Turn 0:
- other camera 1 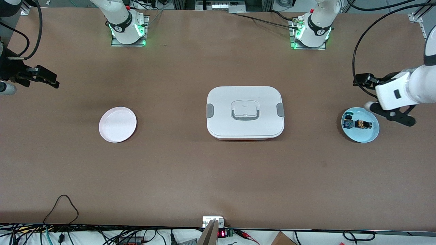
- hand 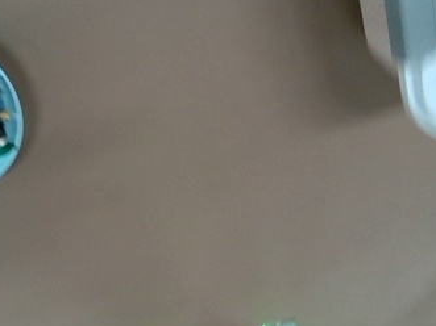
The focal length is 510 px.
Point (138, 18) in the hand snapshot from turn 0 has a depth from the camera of 49.4 cm.
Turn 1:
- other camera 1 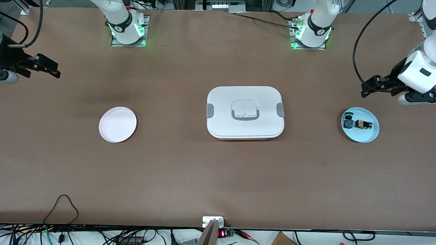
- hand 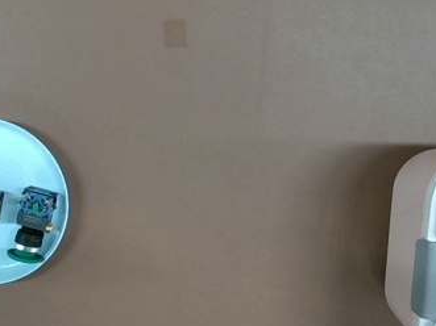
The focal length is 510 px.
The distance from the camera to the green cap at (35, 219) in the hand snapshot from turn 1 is 52.1 cm.
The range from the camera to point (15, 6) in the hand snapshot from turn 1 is 52.6 cm.
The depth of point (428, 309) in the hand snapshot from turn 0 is 76.1 cm.
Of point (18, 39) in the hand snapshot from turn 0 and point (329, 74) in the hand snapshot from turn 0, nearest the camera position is point (18, 39) in the hand snapshot from turn 0.
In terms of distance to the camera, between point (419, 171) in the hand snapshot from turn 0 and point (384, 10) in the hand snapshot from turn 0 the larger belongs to point (419, 171) in the hand snapshot from turn 0.
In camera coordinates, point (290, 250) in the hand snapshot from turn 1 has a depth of 57.8 cm.
